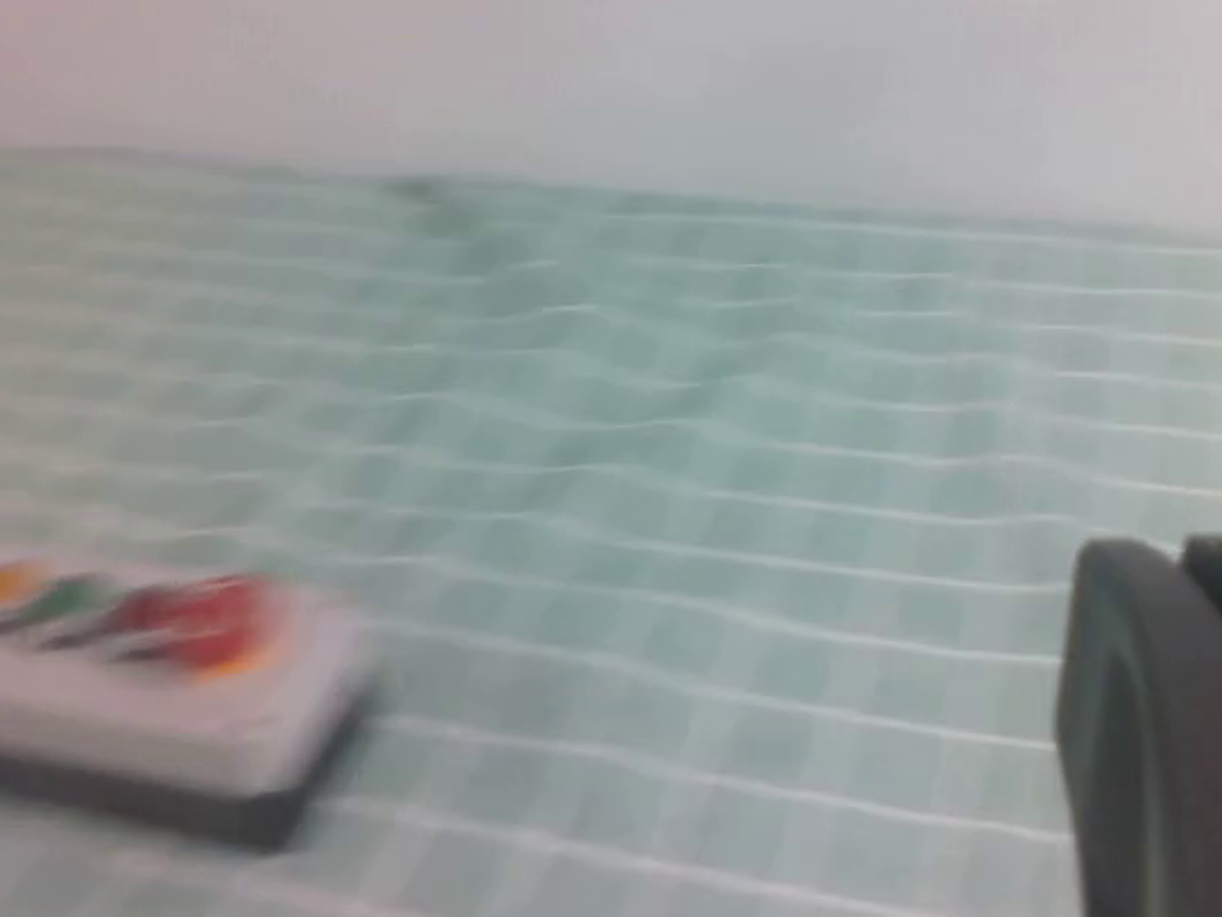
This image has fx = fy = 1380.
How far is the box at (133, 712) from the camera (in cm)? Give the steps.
Real span ≈ 9.2 cm
Endpoints: (119, 815), (153, 567)
Span in pixels = √((153 − 119)² + (815 − 567)²) = 250 px
Depth = focal length × real span ÷ span in pixels = 1380 × 9.2 ÷ 250 = 50.8 cm
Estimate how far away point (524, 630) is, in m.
0.589
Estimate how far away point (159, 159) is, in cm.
100.8
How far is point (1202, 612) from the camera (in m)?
0.090
